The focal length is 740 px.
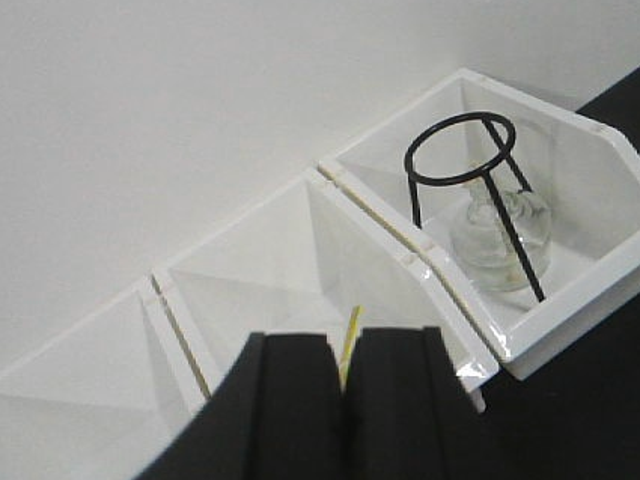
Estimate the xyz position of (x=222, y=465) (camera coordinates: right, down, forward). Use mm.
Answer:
(-11, 26, 87)

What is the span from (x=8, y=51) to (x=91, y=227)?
14.0cm

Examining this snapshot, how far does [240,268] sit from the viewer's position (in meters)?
0.61

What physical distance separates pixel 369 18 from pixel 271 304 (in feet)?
0.83

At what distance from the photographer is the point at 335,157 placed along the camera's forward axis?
615 mm

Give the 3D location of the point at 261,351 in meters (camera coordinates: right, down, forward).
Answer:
(-0.009, 0.017, 0.117)

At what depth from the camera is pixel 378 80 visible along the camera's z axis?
61.3cm

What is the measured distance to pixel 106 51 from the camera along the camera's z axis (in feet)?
1.68

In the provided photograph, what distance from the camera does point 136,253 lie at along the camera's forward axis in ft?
1.92

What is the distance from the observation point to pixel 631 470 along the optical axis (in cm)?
43.5

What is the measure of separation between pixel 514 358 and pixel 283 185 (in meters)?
0.24

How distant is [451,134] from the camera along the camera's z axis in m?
0.62

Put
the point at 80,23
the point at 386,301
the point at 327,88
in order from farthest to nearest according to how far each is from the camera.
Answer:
the point at 327,88 > the point at 386,301 > the point at 80,23

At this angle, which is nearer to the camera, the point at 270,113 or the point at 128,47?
the point at 128,47

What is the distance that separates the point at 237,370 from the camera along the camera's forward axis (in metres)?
0.11

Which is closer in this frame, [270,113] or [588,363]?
[588,363]

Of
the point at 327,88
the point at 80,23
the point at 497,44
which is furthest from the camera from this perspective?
the point at 497,44

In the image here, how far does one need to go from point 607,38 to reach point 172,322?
19.10 inches

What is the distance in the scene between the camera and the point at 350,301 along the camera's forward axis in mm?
617

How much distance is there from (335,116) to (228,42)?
11.2 cm

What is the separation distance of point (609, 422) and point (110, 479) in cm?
37.8

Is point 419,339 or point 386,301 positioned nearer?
point 419,339

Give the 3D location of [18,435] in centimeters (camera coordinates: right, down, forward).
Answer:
(-22.1, 14.3, 56.3)
